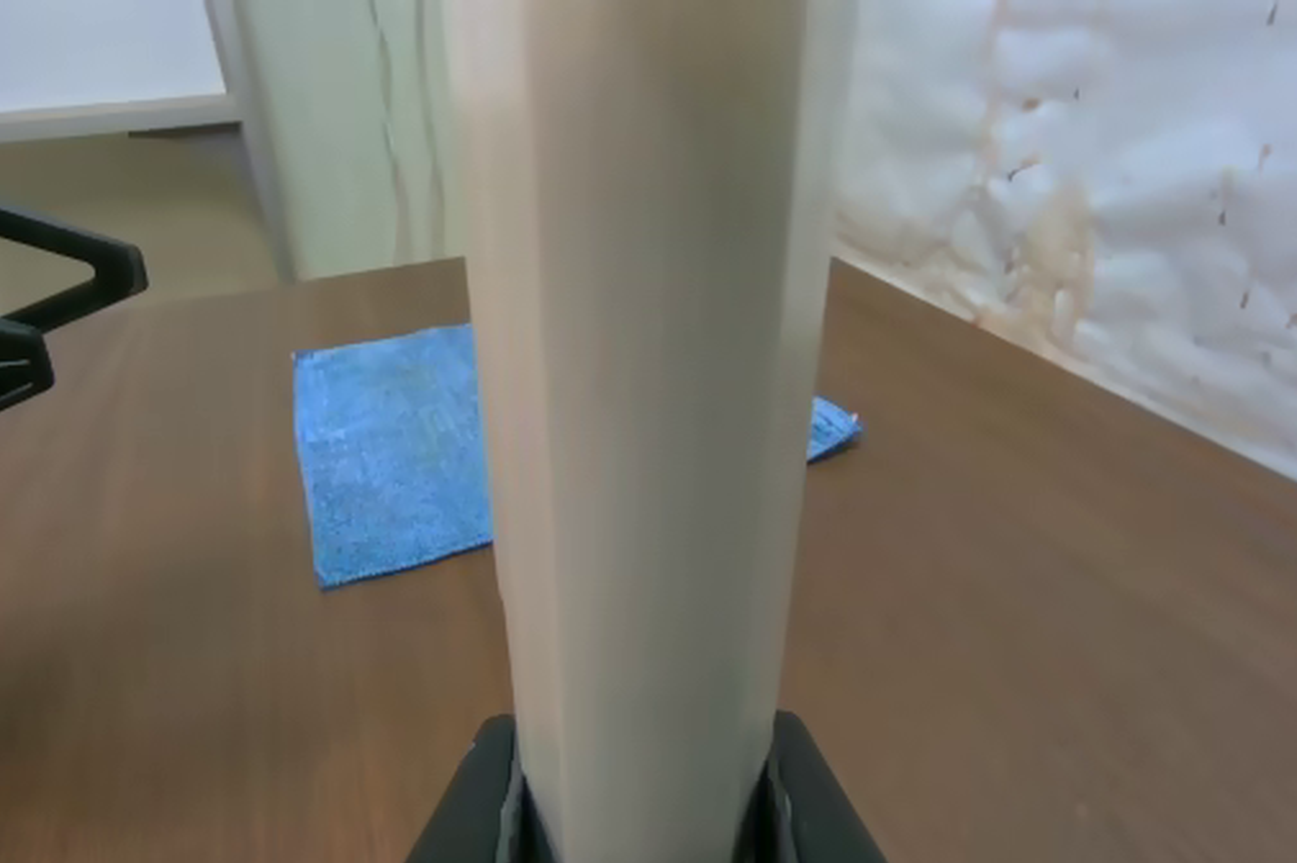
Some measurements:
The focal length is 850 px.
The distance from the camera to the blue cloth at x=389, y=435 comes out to 52 centimetres.
